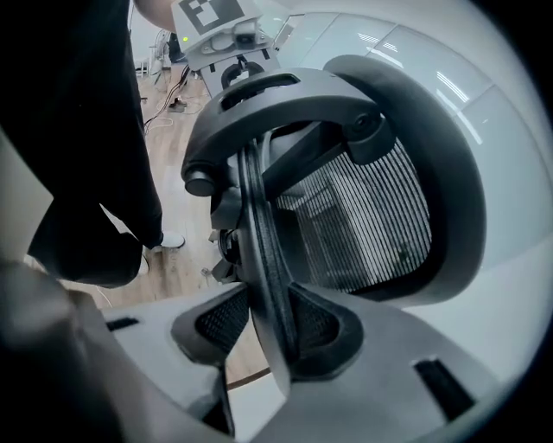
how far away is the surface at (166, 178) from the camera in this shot 96.6 cm.
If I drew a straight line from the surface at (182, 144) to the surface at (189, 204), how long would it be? 79.5 cm.
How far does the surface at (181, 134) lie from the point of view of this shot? 119.9 cm.
